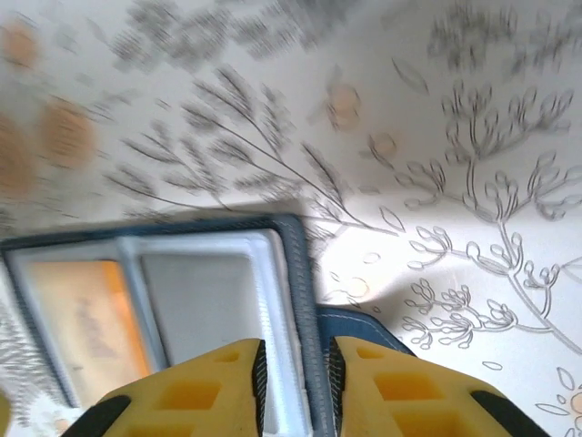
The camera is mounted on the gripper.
> Estimate depth: the grey card at pixel (195, 309). Roughly is fine. Spell it out.
one hundred forty-nine millimetres
> Is the separation between the orange card at pixel (86, 319) and the camera under 400 millimetres? Write 1 for yes and 0 for no.
1
> Which is the closer of the two, the point at (418, 360) or the point at (156, 193)?
the point at (418, 360)
> Determine whether the point at (103, 363) or the point at (220, 377) is closer to the camera.
the point at (220, 377)
